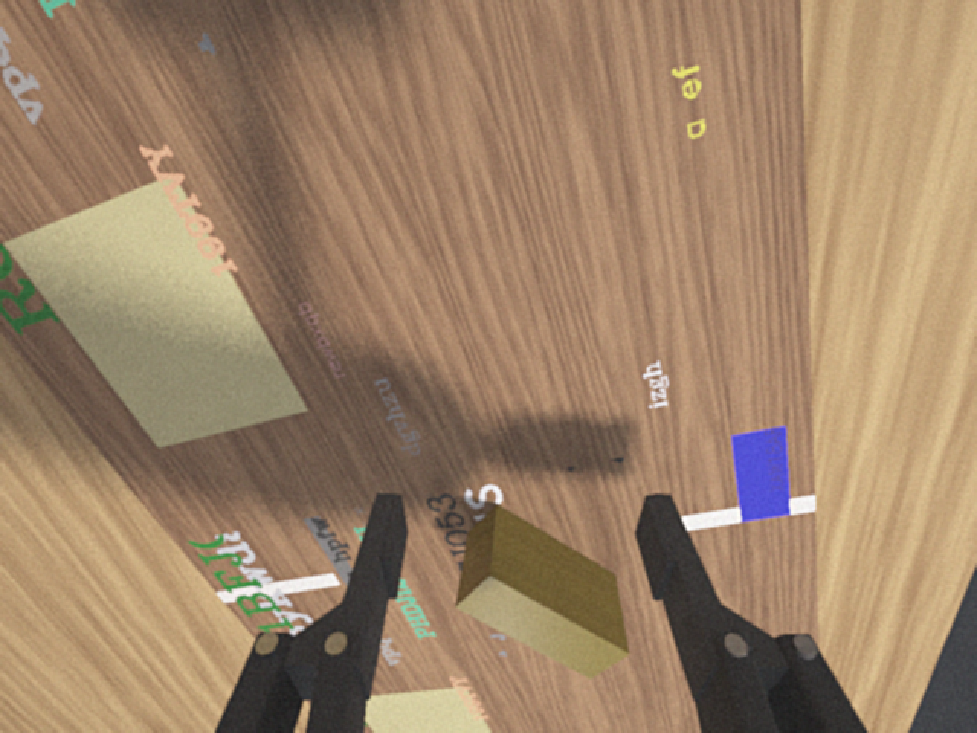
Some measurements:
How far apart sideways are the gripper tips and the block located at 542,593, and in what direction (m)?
Right: 0.009 metres.
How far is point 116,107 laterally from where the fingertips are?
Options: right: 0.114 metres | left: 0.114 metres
left: 0.114 metres
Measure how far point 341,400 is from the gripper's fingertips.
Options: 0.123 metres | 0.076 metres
0.076 metres
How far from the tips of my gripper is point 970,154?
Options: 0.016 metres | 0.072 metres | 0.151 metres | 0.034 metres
0.151 metres
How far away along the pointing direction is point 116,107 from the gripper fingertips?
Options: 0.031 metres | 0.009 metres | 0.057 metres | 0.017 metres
0.057 metres
